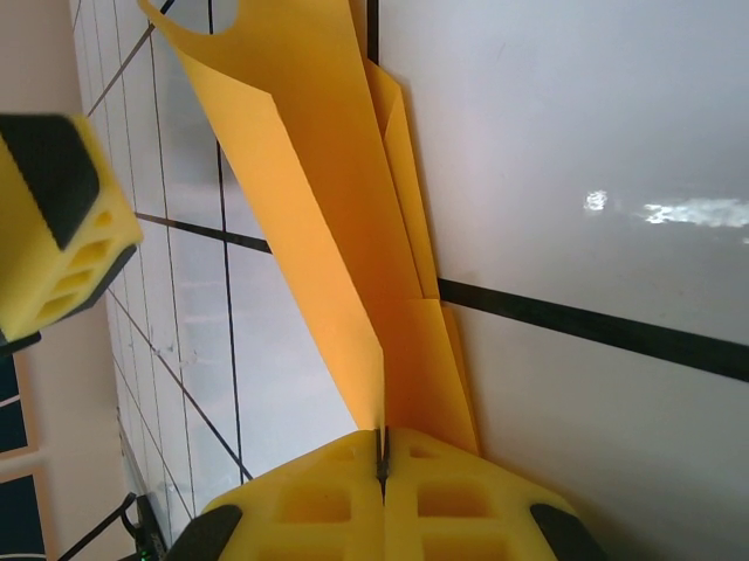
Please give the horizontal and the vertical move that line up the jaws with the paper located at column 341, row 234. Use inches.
0.3 inches left and 1.7 inches up, roughly.
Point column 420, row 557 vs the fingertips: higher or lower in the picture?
Point column 420, row 557 is lower in the picture.
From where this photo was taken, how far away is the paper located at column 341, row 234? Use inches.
The depth is 3.3 inches.
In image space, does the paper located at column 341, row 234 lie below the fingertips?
No.
